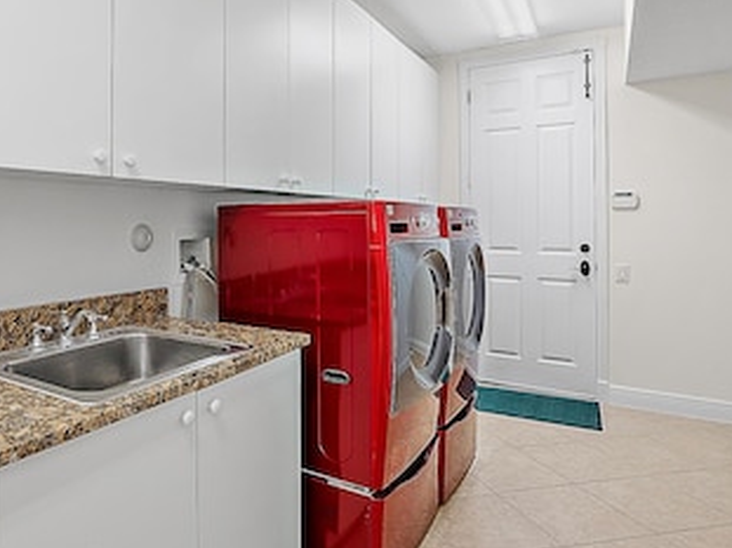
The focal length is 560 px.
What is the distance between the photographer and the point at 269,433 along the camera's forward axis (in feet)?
5.45

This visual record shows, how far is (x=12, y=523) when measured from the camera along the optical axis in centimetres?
85

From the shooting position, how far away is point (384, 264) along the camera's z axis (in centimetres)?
181

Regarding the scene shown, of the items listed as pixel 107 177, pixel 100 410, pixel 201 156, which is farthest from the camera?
pixel 201 156

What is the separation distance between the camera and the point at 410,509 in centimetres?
222

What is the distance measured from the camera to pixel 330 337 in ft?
6.24

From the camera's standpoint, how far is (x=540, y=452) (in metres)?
3.47

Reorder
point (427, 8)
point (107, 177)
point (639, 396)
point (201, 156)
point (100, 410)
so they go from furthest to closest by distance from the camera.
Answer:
point (639, 396)
point (427, 8)
point (201, 156)
point (107, 177)
point (100, 410)

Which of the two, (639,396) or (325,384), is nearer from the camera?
(325,384)

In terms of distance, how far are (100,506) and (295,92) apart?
168cm

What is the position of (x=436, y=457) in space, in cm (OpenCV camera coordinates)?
(24, 75, 254)

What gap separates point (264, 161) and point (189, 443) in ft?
3.59

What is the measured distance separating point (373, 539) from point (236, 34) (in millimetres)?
1746

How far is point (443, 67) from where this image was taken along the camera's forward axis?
4672 mm

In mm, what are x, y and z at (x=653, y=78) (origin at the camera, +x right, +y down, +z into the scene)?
(1761, -1309, 4182)

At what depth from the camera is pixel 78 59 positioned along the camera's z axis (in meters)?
1.18

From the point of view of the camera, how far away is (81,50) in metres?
1.19

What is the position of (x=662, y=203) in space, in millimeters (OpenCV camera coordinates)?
(1824, -501, 4300)

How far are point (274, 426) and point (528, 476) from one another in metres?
1.85

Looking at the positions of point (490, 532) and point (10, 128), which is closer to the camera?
point (10, 128)

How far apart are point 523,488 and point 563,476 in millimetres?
287

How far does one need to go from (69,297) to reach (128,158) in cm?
58
